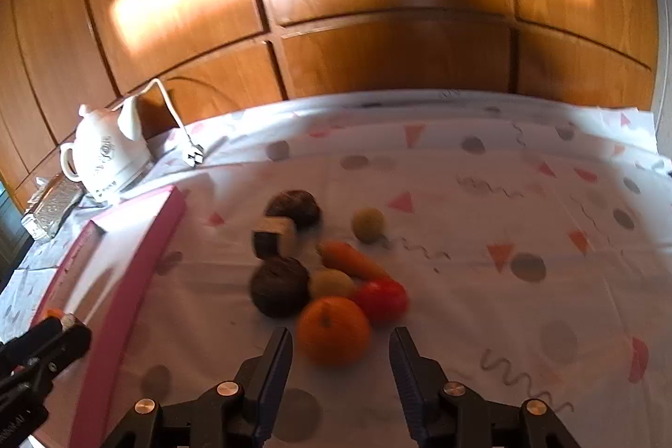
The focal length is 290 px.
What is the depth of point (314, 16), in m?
0.324
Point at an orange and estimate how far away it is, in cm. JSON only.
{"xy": [332, 326], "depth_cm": 14.1}
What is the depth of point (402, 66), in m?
0.373
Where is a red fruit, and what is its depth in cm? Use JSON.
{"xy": [383, 299], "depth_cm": 16.3}
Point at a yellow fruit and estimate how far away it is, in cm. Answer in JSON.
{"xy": [329, 282], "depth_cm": 17.5}
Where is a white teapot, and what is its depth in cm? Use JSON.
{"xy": [109, 151], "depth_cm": 35.2}
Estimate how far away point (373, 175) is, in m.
0.283
